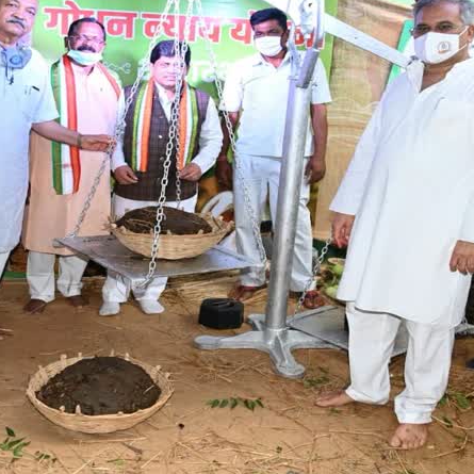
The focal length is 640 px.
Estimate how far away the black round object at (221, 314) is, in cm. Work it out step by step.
Edges: (198, 314), (243, 314)
Real size ≈ 30.3 cm
Apparent size = 243 − 198 = 45 px
Depth = focal length × real size / apparent size = 640 × 30.3 / 45 = 430.9 cm
